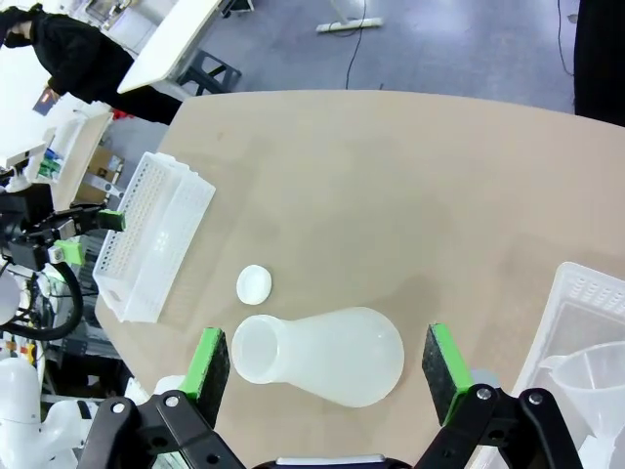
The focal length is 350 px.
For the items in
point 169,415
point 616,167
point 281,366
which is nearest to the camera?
point 169,415

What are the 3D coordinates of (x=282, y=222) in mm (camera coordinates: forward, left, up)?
(483, 44, 24)

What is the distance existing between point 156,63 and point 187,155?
668 millimetres

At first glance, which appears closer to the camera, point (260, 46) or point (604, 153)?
point (604, 153)

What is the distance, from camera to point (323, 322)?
11.09 inches

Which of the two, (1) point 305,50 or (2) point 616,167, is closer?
(2) point 616,167

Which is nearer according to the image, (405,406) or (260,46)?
(405,406)

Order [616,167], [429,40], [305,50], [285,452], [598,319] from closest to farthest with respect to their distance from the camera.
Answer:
[598,319] → [616,167] → [285,452] → [429,40] → [305,50]

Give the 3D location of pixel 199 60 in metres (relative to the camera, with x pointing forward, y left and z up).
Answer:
(2.101, 0.785, 1.222)

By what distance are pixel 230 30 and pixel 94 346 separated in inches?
109.70

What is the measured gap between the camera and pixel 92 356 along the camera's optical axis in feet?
6.41

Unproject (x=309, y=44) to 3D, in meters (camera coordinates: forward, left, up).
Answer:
(2.041, 0.038, 1.260)

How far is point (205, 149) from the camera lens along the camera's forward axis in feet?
2.18

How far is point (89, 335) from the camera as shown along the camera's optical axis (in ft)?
5.33

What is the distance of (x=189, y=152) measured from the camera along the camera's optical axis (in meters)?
0.69

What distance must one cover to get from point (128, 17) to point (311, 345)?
3791mm

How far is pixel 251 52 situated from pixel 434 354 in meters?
2.76

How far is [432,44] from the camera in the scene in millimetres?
1512

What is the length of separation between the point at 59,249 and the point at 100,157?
3.33 meters

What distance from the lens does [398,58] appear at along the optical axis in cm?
160.2

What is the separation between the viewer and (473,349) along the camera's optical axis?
30.0cm

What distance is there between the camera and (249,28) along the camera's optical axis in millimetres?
2581

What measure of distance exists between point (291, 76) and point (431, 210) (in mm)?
1928
